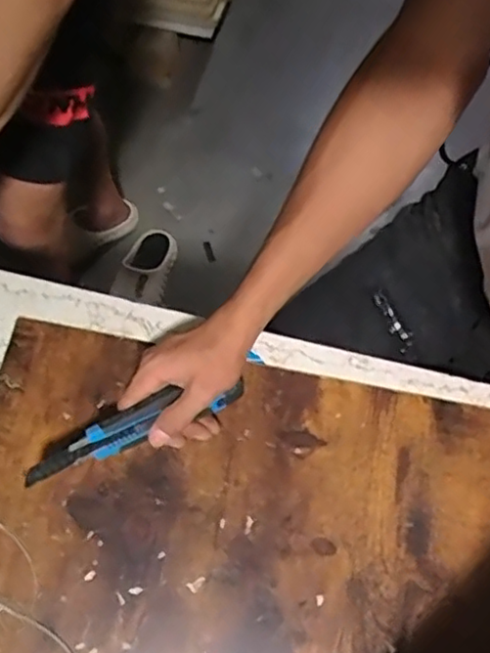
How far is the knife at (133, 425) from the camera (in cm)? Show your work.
Edge pixels: (28, 470), (243, 382)
Actual span across the view ≈ 19.5 cm
Span in pixels = √((243 − 28)² + (470 − 382)²) = 232 px
Focal length ≈ 640 px
Distance from the camera = focal length × actual span ÷ span in pixels = 640 × 19.5 ÷ 232 = 53.8 cm
